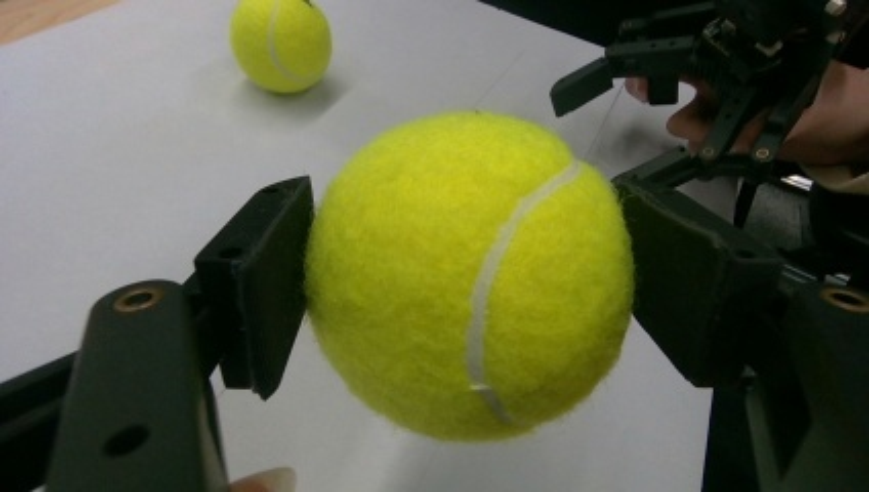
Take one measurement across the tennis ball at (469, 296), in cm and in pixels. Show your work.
Real span: about 5.4 cm
Edges: (469, 113), (469, 439)
Span in pixels = 439 - 113 = 326 px
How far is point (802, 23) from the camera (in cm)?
21.3
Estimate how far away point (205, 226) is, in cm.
24.2
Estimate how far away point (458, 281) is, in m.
0.060
